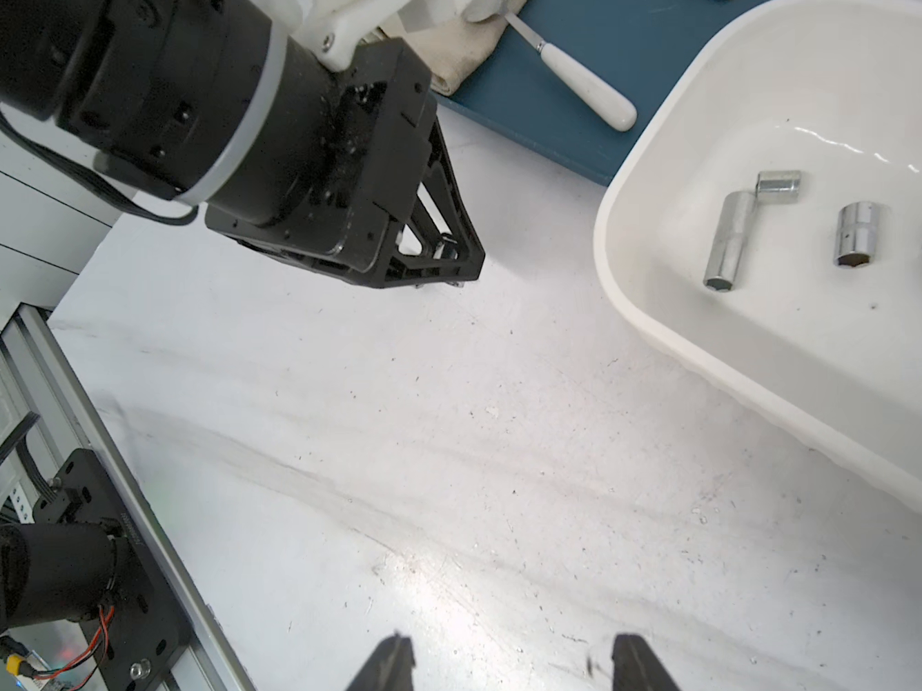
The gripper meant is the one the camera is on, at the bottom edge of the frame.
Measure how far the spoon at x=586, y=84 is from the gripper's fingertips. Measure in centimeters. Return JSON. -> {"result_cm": 31.5}
